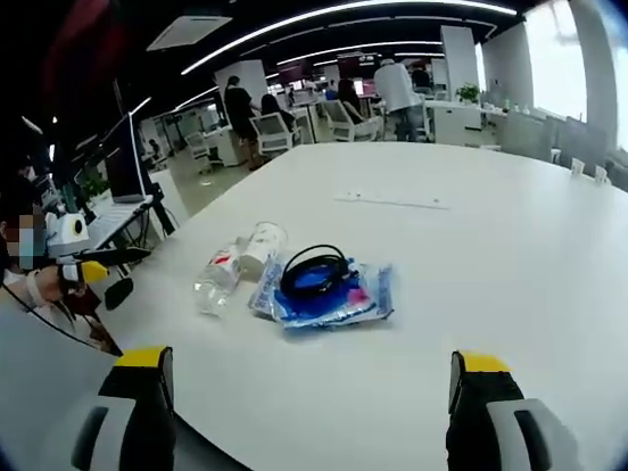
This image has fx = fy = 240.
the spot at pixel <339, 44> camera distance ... 4.16 m
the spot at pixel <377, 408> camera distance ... 0.20 m
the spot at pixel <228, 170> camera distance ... 4.17 m
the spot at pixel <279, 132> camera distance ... 2.78 m
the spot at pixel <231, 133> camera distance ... 3.86 m
